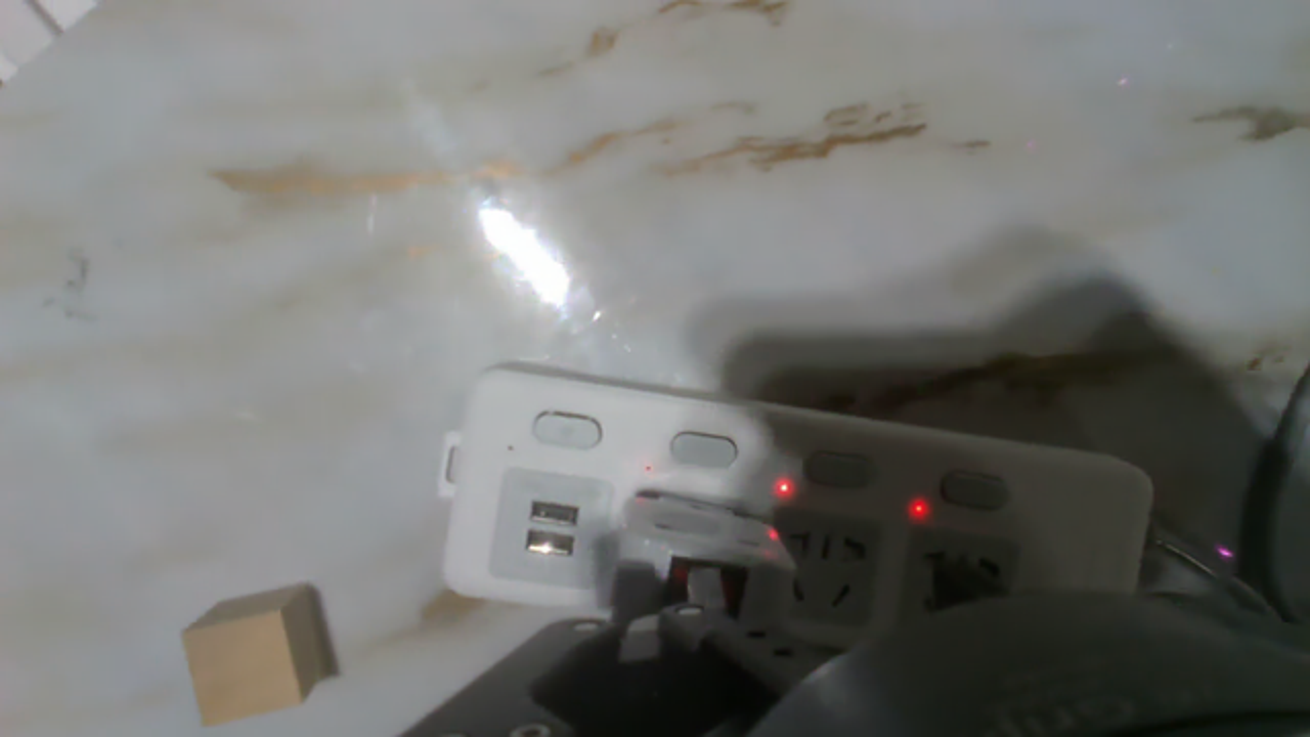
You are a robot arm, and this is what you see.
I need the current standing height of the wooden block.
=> Its top is 3.0 centimetres up.
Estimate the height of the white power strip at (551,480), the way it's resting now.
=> Its top is 8.6 centimetres up.
